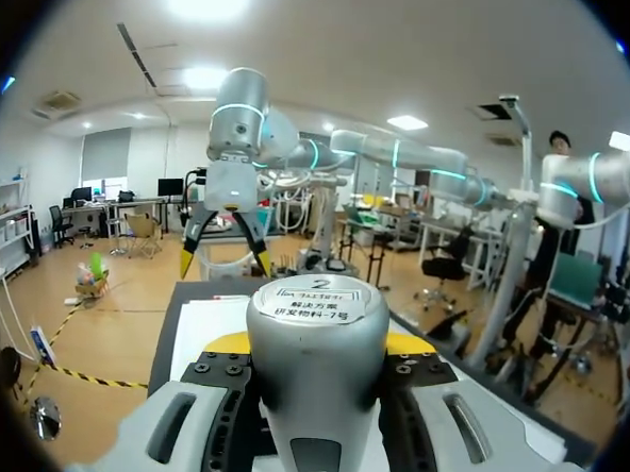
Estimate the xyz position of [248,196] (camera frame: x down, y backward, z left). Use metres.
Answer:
(-0.060, -0.327, 0.100)

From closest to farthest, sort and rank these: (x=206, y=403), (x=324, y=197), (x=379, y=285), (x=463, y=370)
(x=206, y=403) → (x=463, y=370) → (x=324, y=197) → (x=379, y=285)

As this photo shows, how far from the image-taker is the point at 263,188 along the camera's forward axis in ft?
5.39

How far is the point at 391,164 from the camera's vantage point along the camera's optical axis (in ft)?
2.42

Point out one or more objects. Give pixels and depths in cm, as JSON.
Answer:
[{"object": "probe", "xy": [318, 367], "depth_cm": 6.0}]

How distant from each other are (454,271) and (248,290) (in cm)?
205.7

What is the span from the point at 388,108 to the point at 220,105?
12.497 feet

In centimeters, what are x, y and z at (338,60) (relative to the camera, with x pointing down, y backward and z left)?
(-203.5, -200.7, -25.2)

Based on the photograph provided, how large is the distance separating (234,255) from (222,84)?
10.335ft

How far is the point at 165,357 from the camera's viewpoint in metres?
0.36

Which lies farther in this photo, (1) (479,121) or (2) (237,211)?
(1) (479,121)

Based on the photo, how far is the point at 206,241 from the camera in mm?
1391

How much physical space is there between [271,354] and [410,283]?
3114 mm

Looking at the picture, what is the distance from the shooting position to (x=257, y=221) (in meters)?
0.39

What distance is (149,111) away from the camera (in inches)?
114.69

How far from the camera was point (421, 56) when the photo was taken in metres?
1.57

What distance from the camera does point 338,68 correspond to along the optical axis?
221.4cm

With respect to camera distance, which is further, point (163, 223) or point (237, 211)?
point (163, 223)
